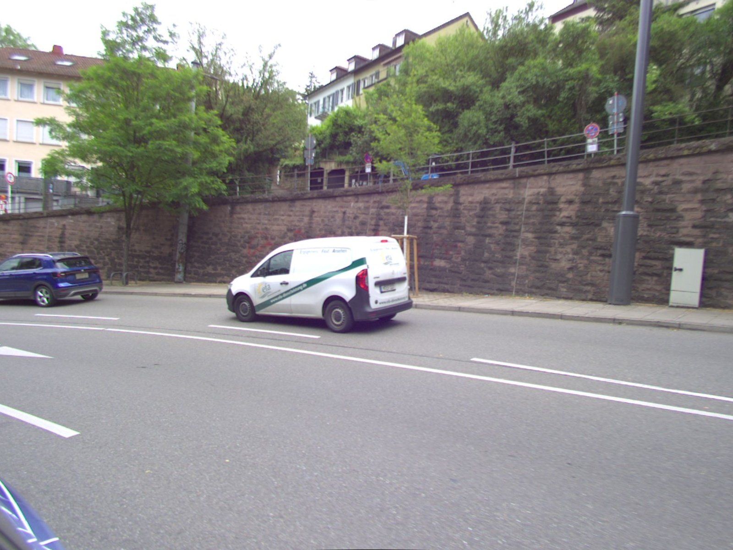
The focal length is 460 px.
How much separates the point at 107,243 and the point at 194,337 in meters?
16.3

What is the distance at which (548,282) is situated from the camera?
13.4 metres

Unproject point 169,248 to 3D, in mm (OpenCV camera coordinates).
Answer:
(-8985, -1171, 21039)

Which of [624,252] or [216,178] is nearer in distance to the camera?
[624,252]

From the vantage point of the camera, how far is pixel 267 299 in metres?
9.78

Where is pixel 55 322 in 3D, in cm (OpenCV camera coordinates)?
(-752, 113, 1121)

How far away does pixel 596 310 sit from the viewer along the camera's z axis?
9.71m

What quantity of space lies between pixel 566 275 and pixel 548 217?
1.77 m

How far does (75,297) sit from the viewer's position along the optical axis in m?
13.8

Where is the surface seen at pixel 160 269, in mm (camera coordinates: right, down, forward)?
(-9484, -255, 21203)

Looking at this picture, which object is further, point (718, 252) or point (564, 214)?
point (564, 214)

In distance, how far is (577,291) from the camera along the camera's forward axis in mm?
12851

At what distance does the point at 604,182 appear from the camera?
12746 mm

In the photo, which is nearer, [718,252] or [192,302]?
[718,252]

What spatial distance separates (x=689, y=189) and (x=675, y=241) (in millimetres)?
1334

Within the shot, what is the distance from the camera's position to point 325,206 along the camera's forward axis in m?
18.3

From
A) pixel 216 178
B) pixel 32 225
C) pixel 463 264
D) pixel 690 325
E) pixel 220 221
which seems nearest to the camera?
pixel 690 325

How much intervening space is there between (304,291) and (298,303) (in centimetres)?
30

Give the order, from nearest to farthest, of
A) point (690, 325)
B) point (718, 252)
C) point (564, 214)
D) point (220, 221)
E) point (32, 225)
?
point (690, 325) < point (718, 252) < point (564, 214) < point (220, 221) < point (32, 225)

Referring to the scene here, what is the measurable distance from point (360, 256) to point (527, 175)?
815cm

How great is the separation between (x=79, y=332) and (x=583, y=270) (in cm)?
1268

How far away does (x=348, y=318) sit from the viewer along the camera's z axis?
8516 millimetres

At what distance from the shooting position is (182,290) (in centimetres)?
1709
